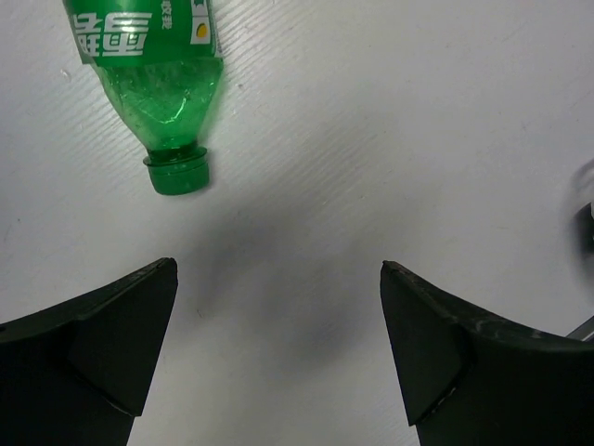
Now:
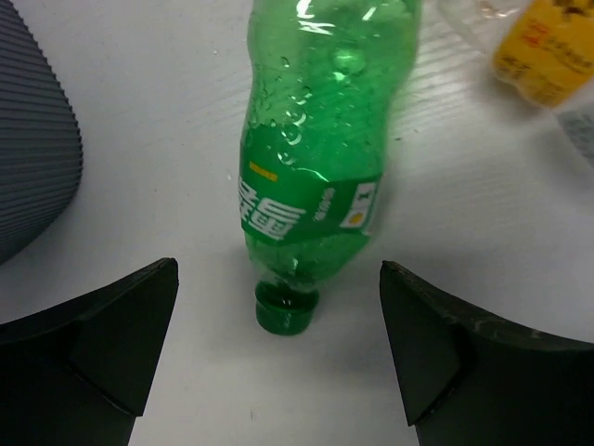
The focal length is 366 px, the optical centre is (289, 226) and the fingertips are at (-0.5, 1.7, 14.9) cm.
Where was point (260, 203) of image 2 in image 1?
[106, 24]
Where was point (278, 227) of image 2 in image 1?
[133, 39]
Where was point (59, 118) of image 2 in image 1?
out of view
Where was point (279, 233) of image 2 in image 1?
[137, 47]
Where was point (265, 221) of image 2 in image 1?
[118, 40]
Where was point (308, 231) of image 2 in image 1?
[163, 44]
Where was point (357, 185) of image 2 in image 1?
out of view
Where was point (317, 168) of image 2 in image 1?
out of view
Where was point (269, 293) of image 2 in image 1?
[158, 158]
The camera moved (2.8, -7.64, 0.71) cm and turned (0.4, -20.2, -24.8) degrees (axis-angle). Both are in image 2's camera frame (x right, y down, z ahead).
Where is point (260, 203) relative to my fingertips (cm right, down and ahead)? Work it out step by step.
Same point in image 1: (106, 24)
Lens distortion: small
Without the rotation = (106, 24) rotated by (-0.4, 20.2, 24.8) degrees = (336, 12)
Parallax in y = 12 - 203 = -191 px
Pixels from centre = 12 - 226 = -214 px
Depth = (focal length · move down - pixels from centre · move ahead) / parallax = (366 · (-7.64) - (-214) · 0.71) / (-191) = (-2796.24 - (-151.94)) / (-191) = -2644.3 / (-191) = 13.8 cm
Right of the camera = (x - centre x) · depth / focal length = (260 - 289) · 13.8 / 366 = -1.1 cm
Down from the camera = (y - centre y) · depth / focal length = (203 - 226) · 13.8 / 366 = -0.9 cm
Offset = (right, down, depth) - fingertips = (-1.1, -0.9, 13.8) - (-0.5, 1.7, 14.9) = (-0.6, -2.6, -1.1) cm
If I closed now, would that point be between the fingertips? no
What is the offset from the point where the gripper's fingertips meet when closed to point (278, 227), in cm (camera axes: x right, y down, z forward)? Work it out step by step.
Same point in image 1: (133, 39)
Lens distortion: small
Without the rotation = (133, 39) rotated by (-0.4, 20.2, 24.8) degrees = (353, 31)
Parallax in y = 31 - 227 = -196 px
Pixels from centre = 31 - 226 = -195 px
Depth = (focal length · move down - pixels from centre · move ahead) / parallax = (366 · (-7.64) - (-195) · 0.71) / (-196) = (-2796.24 - (-138.45)) / (-196) = -2657.79 / (-196) = 13.6 cm
Right of the camera = (x - centre x) · depth / focal length = (278 - 289) · 13.6 / 366 = -0.4 cm
Down from the camera = (y - centre y) · depth / focal length = (227 - 226) · 13.6 / 366 = 0.0 cm
Offset = (right, down, depth) - fingertips = (-0.4, 0.0, 13.6) - (-0.5, 1.7, 14.9) = (0.1, -1.7, -1.3) cm
If I closed now, would that point be between the fingertips? no
